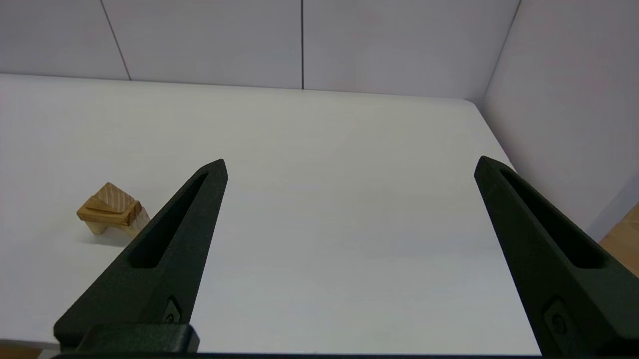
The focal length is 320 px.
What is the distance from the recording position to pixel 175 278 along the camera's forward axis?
80 millimetres

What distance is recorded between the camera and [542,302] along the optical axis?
84mm

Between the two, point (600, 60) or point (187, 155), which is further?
point (187, 155)

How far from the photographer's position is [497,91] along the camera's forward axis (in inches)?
24.77

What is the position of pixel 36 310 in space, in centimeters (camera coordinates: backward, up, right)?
(-31.1, -12.6, -27.5)

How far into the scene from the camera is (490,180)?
0.371 ft

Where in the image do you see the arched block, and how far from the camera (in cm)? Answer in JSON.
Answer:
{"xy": [102, 226], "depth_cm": 37.9}

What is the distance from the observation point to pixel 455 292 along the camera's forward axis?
1.093 ft

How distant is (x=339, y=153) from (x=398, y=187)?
0.388 ft

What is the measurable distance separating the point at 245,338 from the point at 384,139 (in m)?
0.390

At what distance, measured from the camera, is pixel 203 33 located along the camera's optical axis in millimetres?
649

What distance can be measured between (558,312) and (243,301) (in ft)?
0.960

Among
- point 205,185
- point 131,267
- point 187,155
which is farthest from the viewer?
point 187,155

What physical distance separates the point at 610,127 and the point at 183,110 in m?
0.671

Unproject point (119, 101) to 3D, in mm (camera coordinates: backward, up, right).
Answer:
(-667, 167, -418)

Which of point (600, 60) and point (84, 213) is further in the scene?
point (600, 60)

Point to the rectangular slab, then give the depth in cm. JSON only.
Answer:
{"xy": [118, 214], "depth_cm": 36.2}

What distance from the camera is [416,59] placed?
64.9cm

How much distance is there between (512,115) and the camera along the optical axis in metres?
0.576
